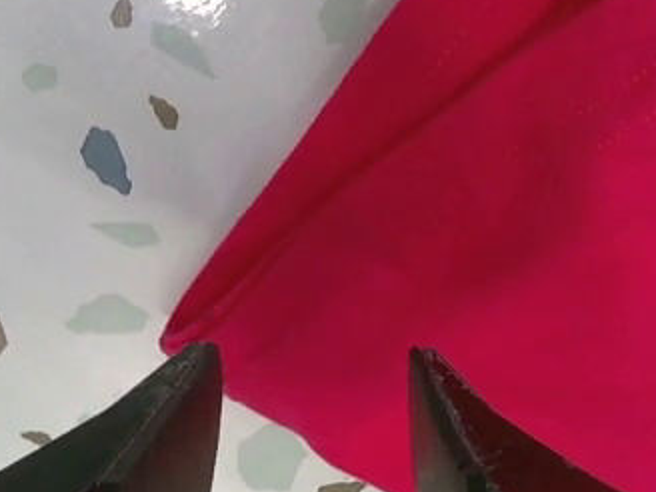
Estimate the distance between the fingertips and the cloth at (x=647, y=165). (Unit: mm) Format: JSON

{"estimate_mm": 79}

